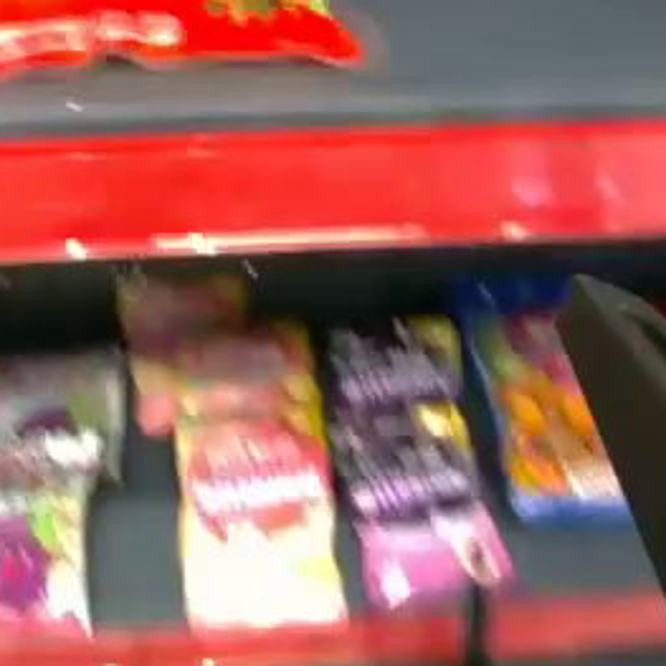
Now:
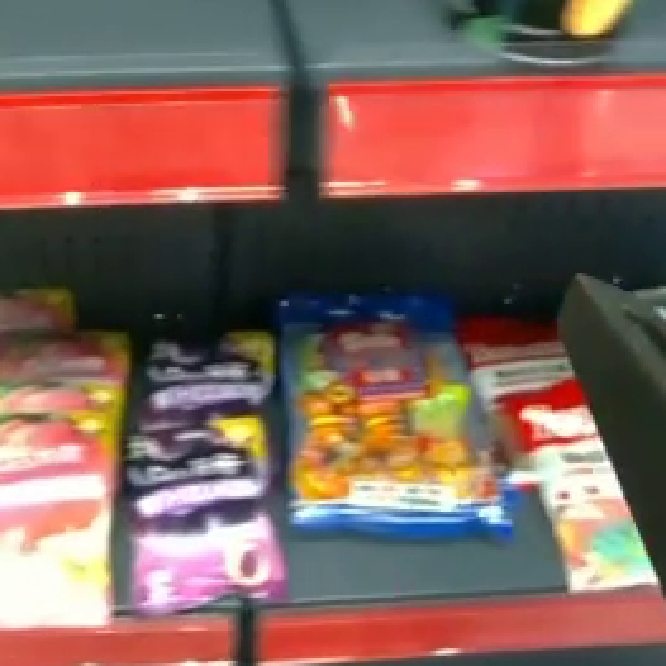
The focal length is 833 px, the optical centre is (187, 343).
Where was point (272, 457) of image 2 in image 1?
[478, 448]
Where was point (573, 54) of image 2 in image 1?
out of view
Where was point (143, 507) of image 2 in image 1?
[364, 502]
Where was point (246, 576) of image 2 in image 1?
[478, 571]
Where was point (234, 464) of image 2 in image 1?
[445, 457]
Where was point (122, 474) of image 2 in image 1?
[336, 469]
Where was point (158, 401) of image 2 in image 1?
[350, 391]
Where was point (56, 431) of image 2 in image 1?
[265, 426]
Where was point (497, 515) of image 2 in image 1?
out of view
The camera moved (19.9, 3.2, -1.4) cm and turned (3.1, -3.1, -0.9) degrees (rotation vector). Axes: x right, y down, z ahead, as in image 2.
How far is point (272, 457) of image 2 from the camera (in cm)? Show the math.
Match in image 1: (478, 448)
Lens distortion: small
Without the rotation = (478, 448) rotated by (-3.1, 3.1, 0.9) degrees = (530, 502)
Shift in x = 530 - 272 = 258 px
Pixels from centre = 530 - 187 = 343 px
Depth = (focal length * move right - pixels from centre * move ahead) / shift = (833 * 19.9 - 343 * (-1.4)) / 258 = (16576.7 - (-480.2)) / 258 = 17056.9 / 258 = 66.1 cm
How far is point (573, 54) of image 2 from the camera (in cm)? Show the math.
Match in image 1: out of view, so can't triangulate
Depth: about 29.7 cm
